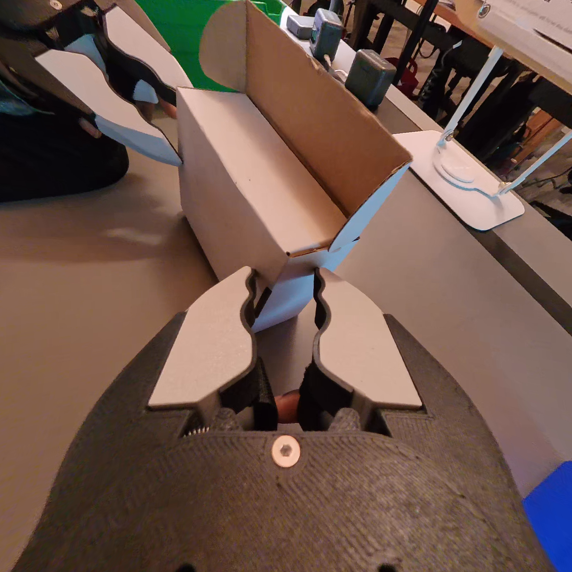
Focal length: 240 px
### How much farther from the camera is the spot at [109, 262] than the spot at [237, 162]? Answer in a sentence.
The spot at [109, 262] is 2.6 inches farther back.

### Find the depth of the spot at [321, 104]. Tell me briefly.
Roughly 4.9 inches.

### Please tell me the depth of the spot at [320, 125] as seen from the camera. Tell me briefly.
Roughly 5.1 inches.

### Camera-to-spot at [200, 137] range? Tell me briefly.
Around 6.1 inches.

